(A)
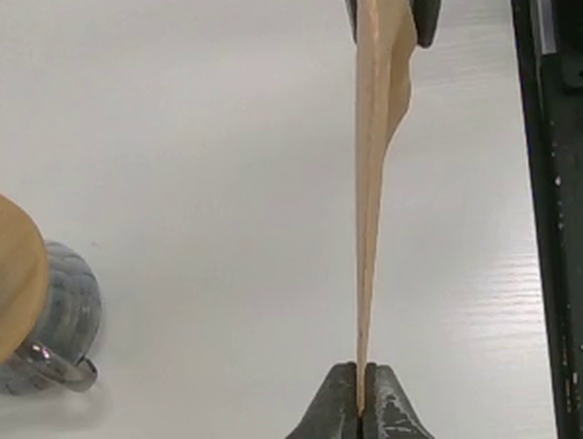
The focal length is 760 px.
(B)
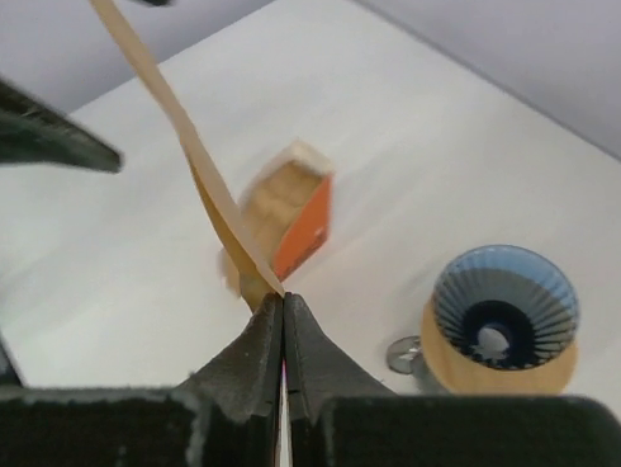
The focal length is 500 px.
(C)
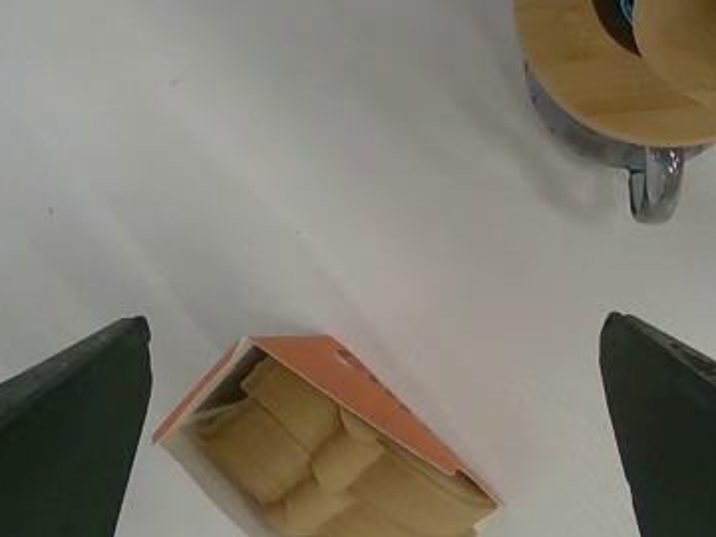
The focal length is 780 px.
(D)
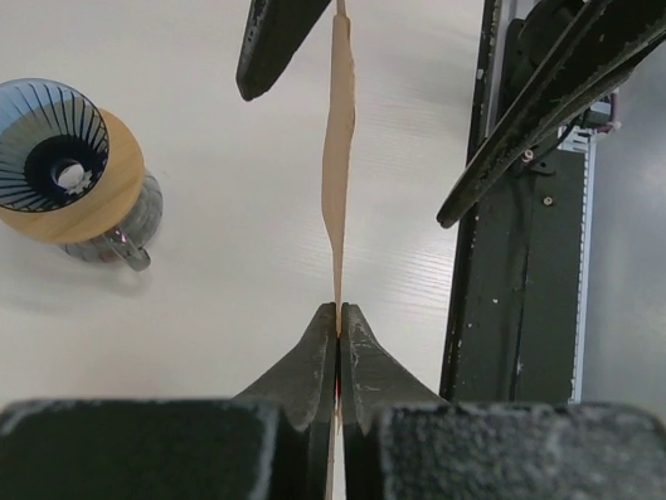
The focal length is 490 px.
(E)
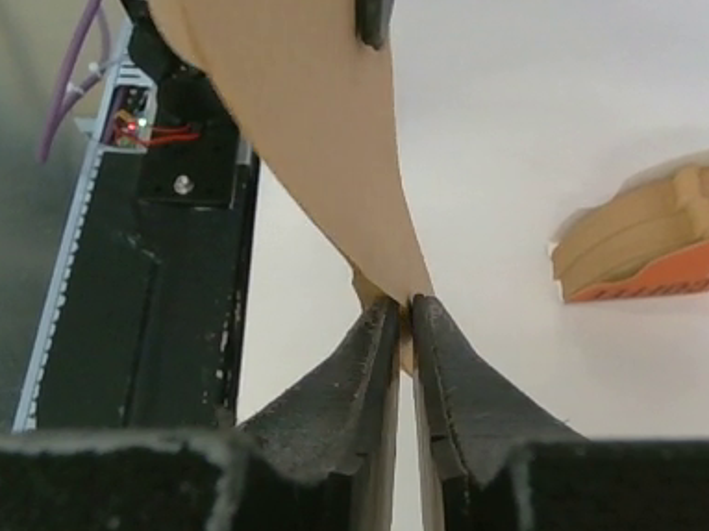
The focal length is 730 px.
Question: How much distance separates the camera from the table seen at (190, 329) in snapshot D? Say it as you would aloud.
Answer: Four hundred seventy-four millimetres

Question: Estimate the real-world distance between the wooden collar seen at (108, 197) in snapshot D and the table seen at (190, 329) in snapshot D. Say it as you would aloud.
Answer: One hundred fifty millimetres

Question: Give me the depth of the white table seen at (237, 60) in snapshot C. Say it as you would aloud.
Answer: Four hundred thirty-four millimetres

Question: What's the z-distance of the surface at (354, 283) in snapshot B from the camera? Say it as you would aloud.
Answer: Five hundred fifty-one millimetres

